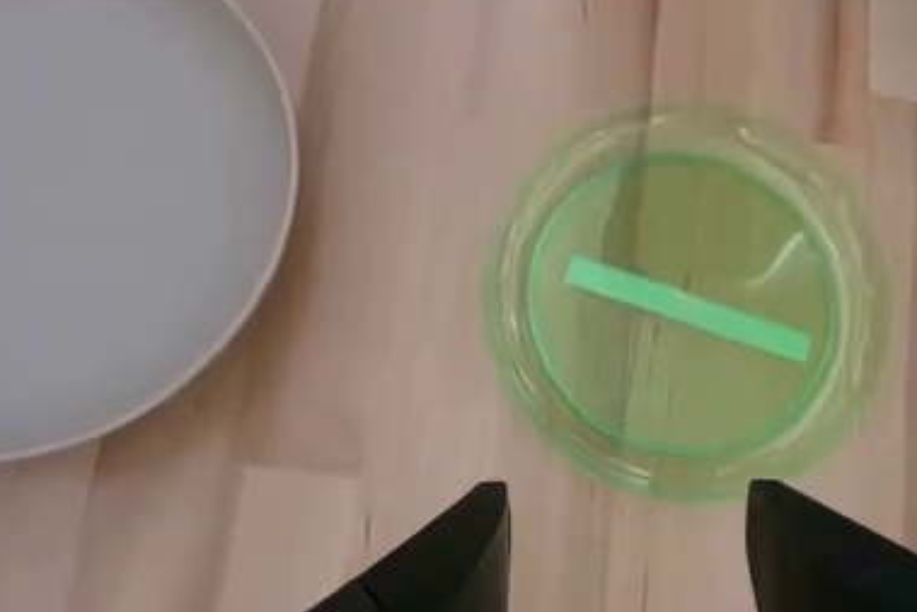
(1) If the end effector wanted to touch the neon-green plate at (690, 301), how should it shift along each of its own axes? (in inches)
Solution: The gripper should go 1.4 in to the right, 0.9 in down and 7.7 in forward.
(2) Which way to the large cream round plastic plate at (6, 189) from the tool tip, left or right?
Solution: Left, I think.
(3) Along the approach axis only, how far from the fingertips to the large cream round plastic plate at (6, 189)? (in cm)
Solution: Still 19.3 cm.
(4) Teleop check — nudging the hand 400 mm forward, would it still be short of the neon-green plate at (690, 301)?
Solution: no
